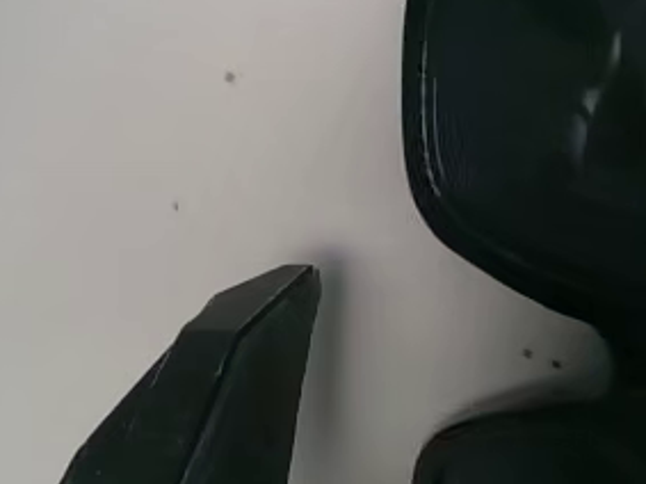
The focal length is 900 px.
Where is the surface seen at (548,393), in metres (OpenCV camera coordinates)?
(0.036, 0.024, 0.141)

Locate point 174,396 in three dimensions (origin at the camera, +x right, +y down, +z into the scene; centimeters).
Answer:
(-1.4, 1.5, 9.3)

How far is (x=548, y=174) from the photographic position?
4.62 inches

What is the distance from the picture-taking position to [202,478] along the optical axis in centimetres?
8.6

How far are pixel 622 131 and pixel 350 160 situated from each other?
0.040 m

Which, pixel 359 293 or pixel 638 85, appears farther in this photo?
pixel 359 293

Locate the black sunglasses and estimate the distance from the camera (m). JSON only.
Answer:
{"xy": [619, 113], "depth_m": 0.111}

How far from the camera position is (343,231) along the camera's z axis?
13.7 centimetres

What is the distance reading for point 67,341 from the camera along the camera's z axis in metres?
0.149

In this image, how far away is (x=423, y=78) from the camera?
0.404 feet

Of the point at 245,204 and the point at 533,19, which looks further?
the point at 245,204

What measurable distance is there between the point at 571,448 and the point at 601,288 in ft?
0.080

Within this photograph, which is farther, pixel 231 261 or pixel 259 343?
pixel 231 261

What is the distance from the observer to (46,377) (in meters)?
0.151

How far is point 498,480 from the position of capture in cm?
13.0

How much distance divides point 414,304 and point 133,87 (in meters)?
0.052

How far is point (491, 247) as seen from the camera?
0.123 meters

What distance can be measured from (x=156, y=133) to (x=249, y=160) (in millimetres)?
14
